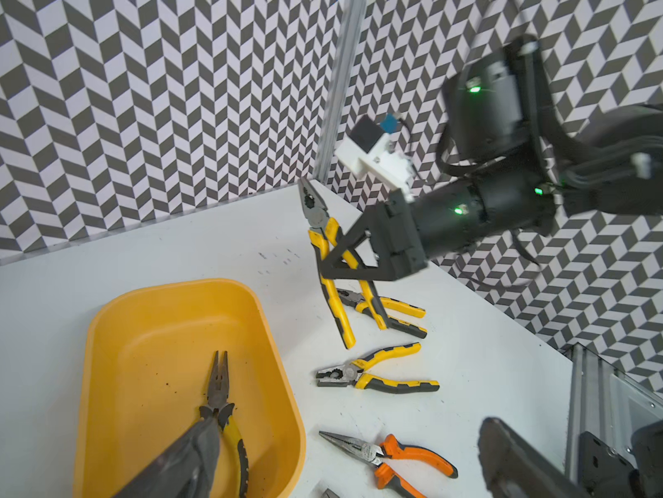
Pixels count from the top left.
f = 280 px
distance camera the spot at pixel (186,51)
A) 25.0 centimetres
B) 8.7 centimetres
C) 14.8 centimetres
D) 42.4 centimetres
D) 42.4 centimetres
Give the depth of the spot at pixel (481,329) relative to the camera.
A) 85.0 centimetres
B) 21.9 centimetres
C) 34.5 centimetres
D) 54.1 centimetres
D) 54.1 centimetres
What is the distance between the camera and the spot at pixel (562,416)?
A) 44.0 centimetres
B) 84.7 centimetres
A) 44.0 centimetres
Taking depth into account, what's the distance between the spot at pixel (562,416) and the spot at pixel (106,477)?
A) 60.9 centimetres
B) 124.9 centimetres
A) 60.9 centimetres
